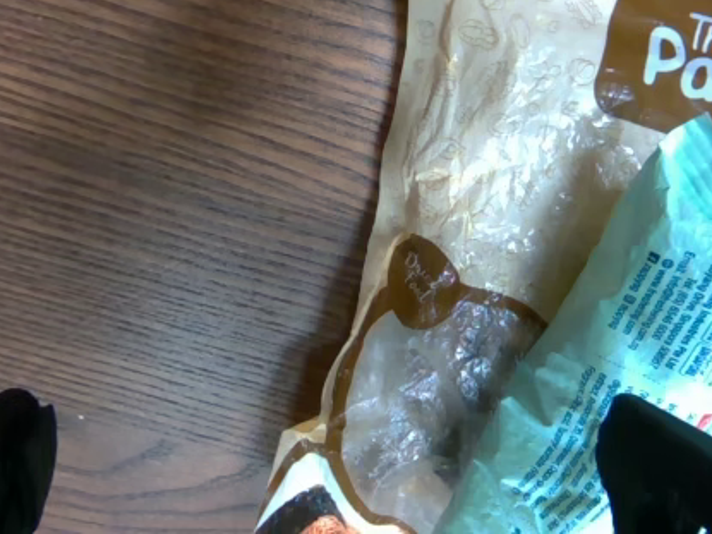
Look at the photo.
**Question:** How far ahead of the fingertips is the teal packet, measured along the gripper's pointing direction in mm?
**Answer:** 7 mm

**Question:** Please say if the teal packet is on the left or right of the tool.
**Answer:** Right

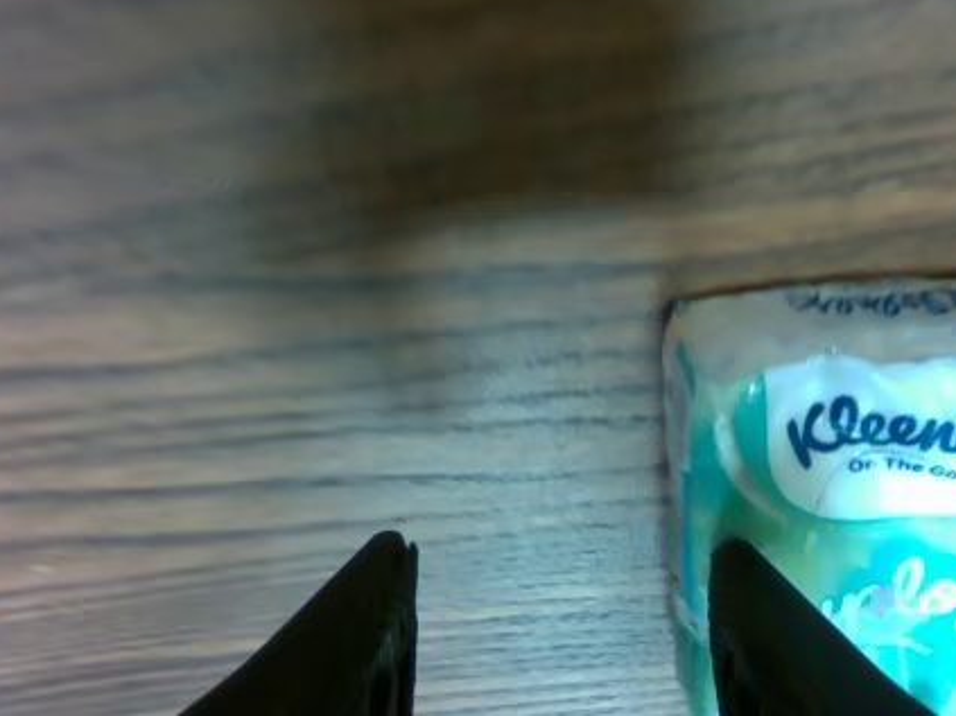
**Question:** Please say if the Kleenex pack is on the left or right of the tool.
**Answer:** Right

